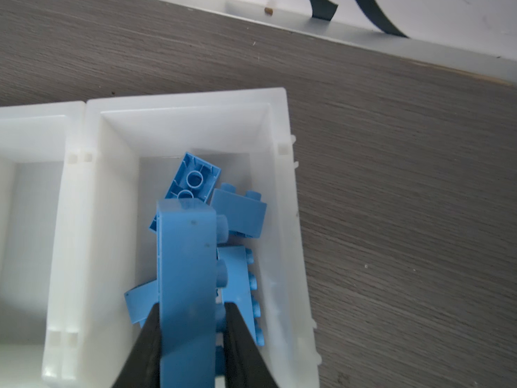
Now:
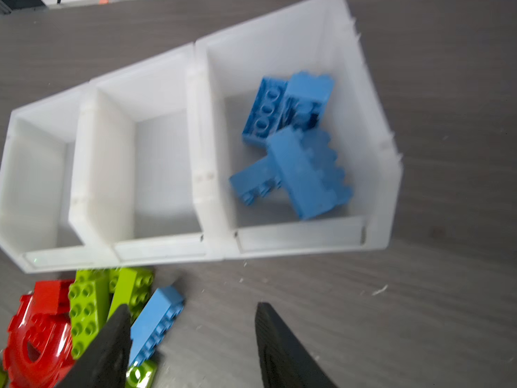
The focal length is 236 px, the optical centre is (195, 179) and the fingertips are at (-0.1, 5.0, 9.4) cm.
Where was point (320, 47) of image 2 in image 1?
[254, 142]
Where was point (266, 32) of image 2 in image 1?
[188, 114]
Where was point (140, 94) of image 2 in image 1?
[9, 140]
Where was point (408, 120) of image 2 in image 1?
[334, 238]
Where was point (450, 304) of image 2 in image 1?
out of view
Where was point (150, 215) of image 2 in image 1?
[20, 308]
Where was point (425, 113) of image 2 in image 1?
[351, 231]
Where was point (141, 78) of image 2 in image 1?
[2, 129]
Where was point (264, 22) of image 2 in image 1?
[187, 101]
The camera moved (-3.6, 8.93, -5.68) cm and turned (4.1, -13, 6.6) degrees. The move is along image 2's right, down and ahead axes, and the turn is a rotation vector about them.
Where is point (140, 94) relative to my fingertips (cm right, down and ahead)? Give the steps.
In image 1: (9, 140)
Lens distortion: small
With the camera's turn undone = (9, 140) rotated by (-4.1, 13, -6.6) degrees = (83, 177)
Parallax in y = 177 - 94 = 83 px
Pixels from centre = 177 - 179 = -2 px
Depth = (focal length * move down - pixels from centre * move ahead) / parallax = (236 * 8.93 - (-2) * (-5.68)) / 83 = (2107.48 - 11.36) / 83 = 2096.12 / 83 = 25.3 cm
Right of the camera: about -5.9 cm
Down from the camera: about -8.5 cm
Offset = (right, down, depth) - fingertips = (-5.9, -8.5, 25.3) - (-0.1, 5.0, 9.4) = (-5.8, -13.5, 15.9) cm
Between the fingers? no
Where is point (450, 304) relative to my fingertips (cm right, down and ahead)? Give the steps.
In image 1: out of view, so can't triangulate
Depth: about 17.3 cm
Right of the camera: about 18.8 cm
Down from the camera: about 8.6 cm
Offset = (right, down, depth) - fingertips = (18.8, 8.6, 17.3) - (-0.1, 5.0, 9.4) = (18.9, 3.6, 7.9) cm
Between the fingers? no
